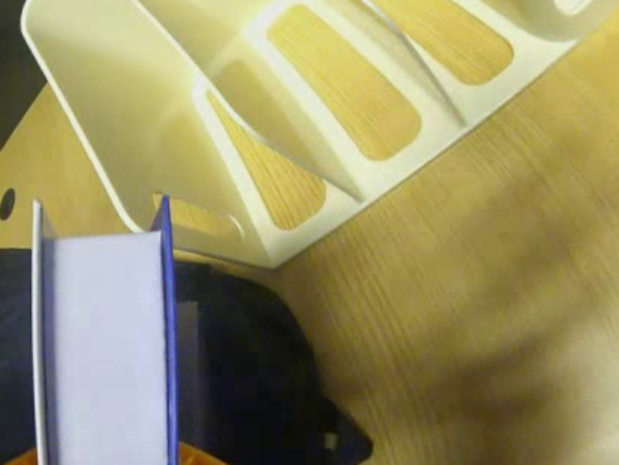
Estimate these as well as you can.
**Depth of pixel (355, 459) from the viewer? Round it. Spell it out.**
Twenty-six centimetres

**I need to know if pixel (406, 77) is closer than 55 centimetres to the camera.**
Yes

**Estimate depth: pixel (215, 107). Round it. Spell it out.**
Forty centimetres

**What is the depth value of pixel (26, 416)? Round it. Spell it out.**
Twenty-two centimetres

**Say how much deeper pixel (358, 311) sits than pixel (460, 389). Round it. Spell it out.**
Five centimetres

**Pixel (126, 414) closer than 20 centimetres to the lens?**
Yes

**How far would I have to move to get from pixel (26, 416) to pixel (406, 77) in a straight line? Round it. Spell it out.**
Thirty-four centimetres

